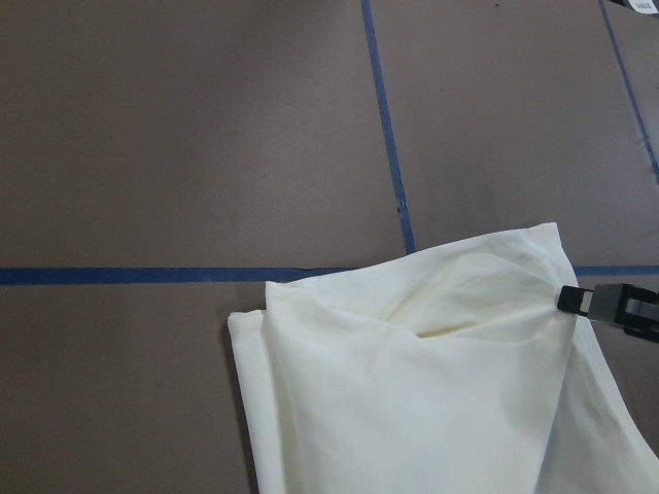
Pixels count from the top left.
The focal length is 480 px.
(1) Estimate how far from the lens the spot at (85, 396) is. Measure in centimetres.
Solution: Around 26.5 cm
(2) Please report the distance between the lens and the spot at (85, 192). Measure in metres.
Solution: Around 0.299 m
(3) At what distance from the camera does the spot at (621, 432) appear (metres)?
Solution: Around 0.395 m
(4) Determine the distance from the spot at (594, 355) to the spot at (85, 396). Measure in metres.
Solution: Around 0.398 m
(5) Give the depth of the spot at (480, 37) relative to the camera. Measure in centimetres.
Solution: Around 52.8 cm
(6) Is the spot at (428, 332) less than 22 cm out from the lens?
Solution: Nope
